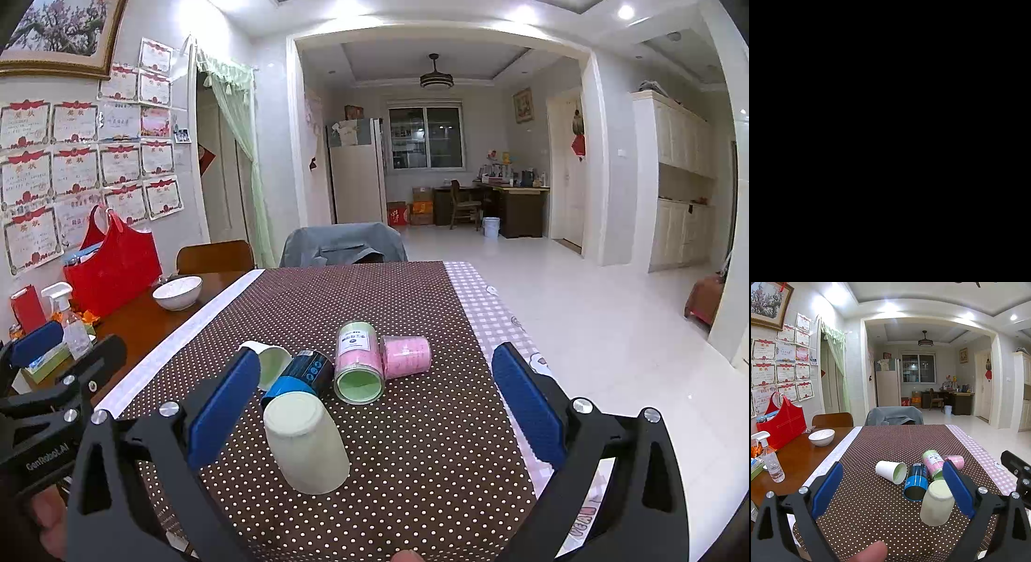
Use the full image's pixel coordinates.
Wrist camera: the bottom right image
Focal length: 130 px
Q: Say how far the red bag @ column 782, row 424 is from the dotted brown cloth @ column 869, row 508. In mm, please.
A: Somewhere around 810 millimetres.
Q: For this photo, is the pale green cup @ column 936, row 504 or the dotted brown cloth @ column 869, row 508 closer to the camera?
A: The pale green cup is closer to the camera.
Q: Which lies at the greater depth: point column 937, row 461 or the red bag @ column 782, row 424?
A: It would be the red bag @ column 782, row 424.
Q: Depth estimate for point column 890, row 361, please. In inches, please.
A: About 146.5 inches.
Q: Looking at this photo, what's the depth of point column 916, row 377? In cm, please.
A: Close to 492.9 centimetres.
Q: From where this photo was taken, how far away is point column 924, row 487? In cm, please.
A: I'd estimate 30.6 centimetres.
